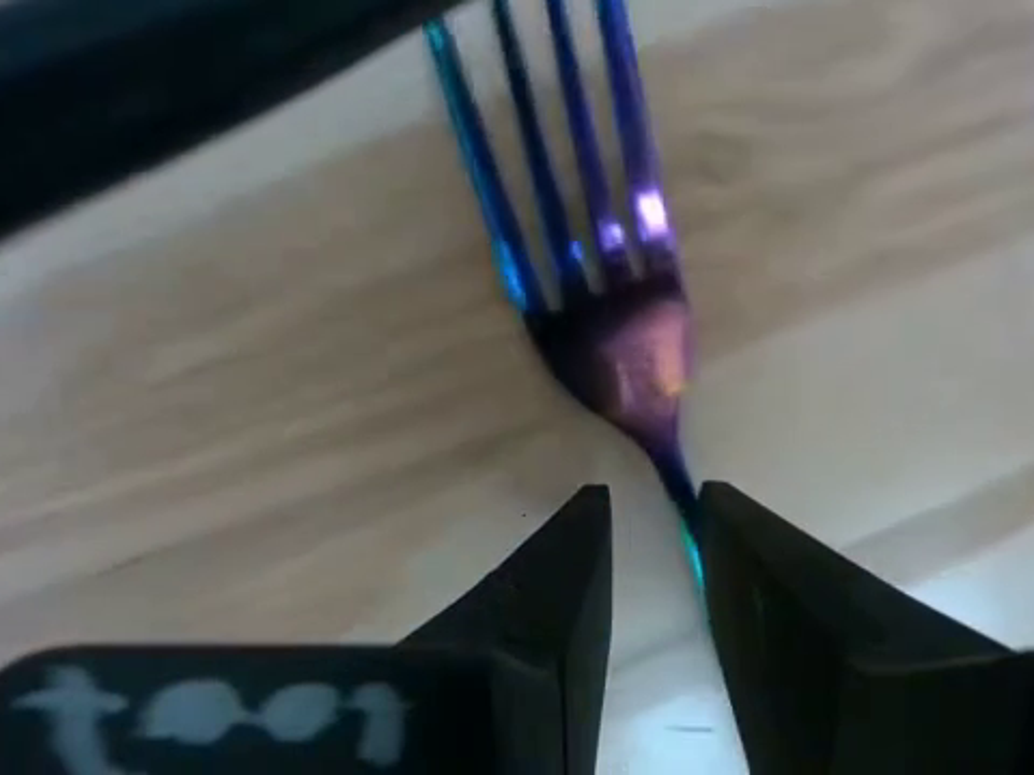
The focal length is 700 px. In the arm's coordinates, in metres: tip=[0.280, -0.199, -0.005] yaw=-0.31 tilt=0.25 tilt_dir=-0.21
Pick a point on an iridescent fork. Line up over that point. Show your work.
Iridescent fork: at (610, 330)
Going straight down, the gripper lands at: (662, 512)
Offset right in the image ≈ -0.009 m
Offset up in the image ≈ 0.031 m
Image right, in the arm's axes = (cos(yaw), sin(yaw)) = (cos(-0.31), sin(-0.31)) = (0.952, -0.305)
Image up, in the arm's axes = (-sin(yaw), cos(yaw)) = (0.305, 0.952)
Move = offset right × image right + offset up × image up = -0.009 × (0.952, -0.305) + 0.031 × (0.305, 0.952) = (0.001, 0.032) m
Target = tip + move = (0.280, -0.199) + (0.001, 0.032) = (0.281, -0.167) m
Distance to move = √(0.001² + 0.032²) = 0.032 m
Lined up already (within 0.02 m)? 0.032 ≥ 0.02, so no
